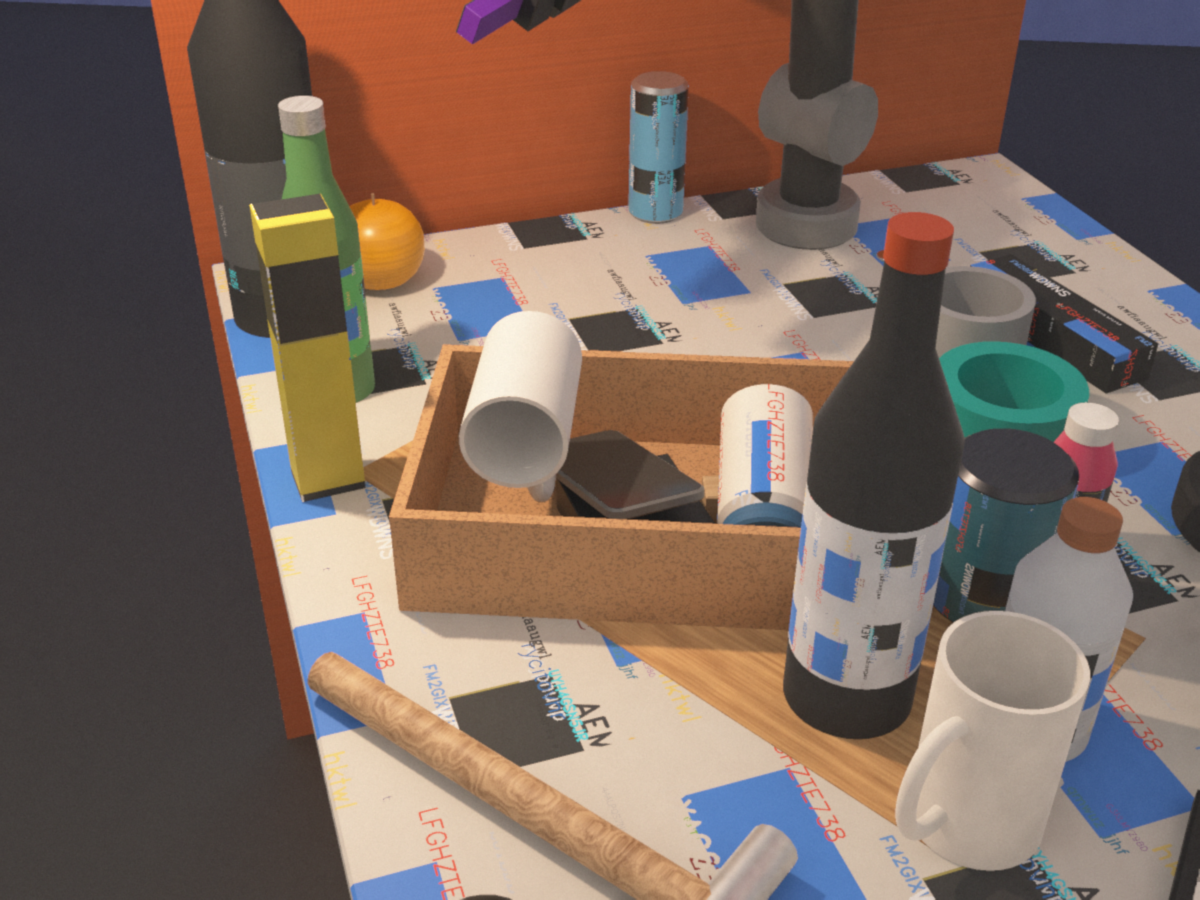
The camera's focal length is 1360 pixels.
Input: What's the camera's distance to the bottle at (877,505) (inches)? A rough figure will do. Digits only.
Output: 26
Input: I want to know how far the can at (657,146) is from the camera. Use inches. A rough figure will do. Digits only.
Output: 49
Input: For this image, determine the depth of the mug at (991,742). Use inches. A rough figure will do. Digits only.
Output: 25
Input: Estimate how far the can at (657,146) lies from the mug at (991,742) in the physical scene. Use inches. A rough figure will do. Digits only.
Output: 30
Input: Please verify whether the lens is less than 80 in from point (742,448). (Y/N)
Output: Y
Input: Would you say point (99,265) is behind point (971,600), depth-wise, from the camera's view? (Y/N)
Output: Y
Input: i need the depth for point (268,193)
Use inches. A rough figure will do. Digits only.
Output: 41
